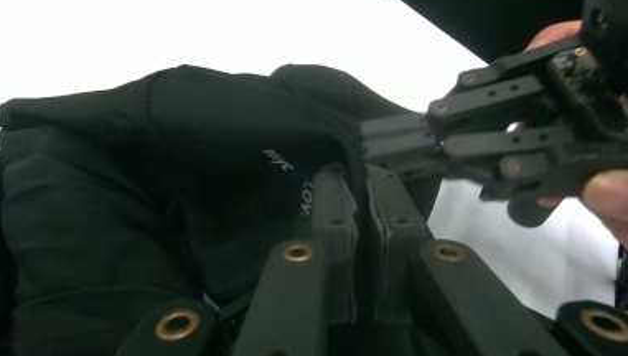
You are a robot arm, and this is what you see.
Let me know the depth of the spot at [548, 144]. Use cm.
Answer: 13.7cm
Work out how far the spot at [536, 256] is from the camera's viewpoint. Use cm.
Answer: 26.7cm
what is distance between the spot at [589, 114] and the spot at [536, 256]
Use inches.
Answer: 6.6in
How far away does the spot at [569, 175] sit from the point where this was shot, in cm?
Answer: 13.4cm
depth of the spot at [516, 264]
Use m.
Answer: 0.254m
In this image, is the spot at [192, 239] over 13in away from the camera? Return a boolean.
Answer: False
